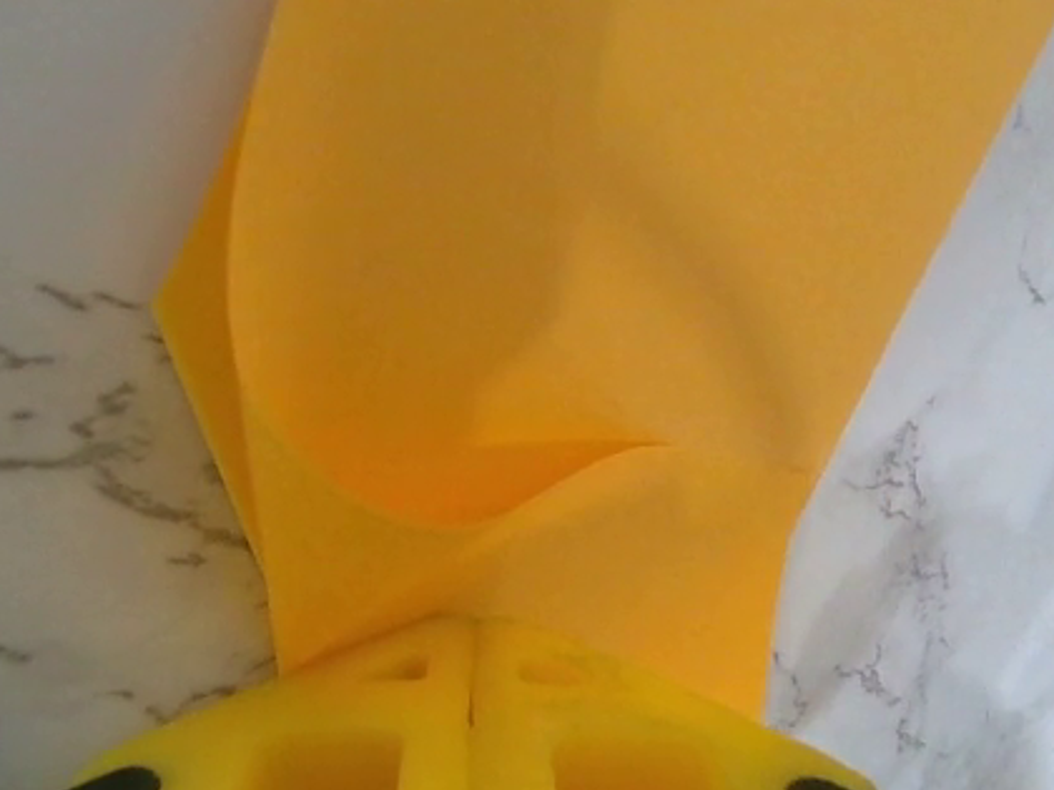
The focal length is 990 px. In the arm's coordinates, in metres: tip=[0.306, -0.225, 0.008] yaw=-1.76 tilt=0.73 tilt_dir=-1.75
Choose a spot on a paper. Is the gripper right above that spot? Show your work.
Paper: at (646, 61)
Spot straight below the gripper: (470, 670)
Offset right in the image: about 0.017 m
Offset up in the image: about 0.056 m
Image right, in the arm's axes = (cos(yaw), sin(yaw)) = (cos(-1.76), sin(-1.76)) = (-0.188, -0.982)
Image up, in the arm's axes = (-sin(yaw), cos(yaw)) = (0.982, -0.188)
Move = offset right * image right + offset up * image up = 0.017 * (-0.188, -0.982) + 0.056 * (0.982, -0.188) = (0.052, -0.027) m
Goal = tip + move = (0.306, -0.225) + (0.052, -0.027) = (0.358, -0.252) m
Distance to move = sqrt(0.052^2 + (-0.027)^2) = 0.059 m
Lined up (within 0.02 m)? 0.059 >= 0.02, so no
